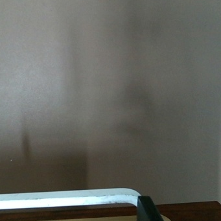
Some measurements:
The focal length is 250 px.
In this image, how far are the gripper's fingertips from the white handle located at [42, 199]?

4.5 centimeters in a straight line.

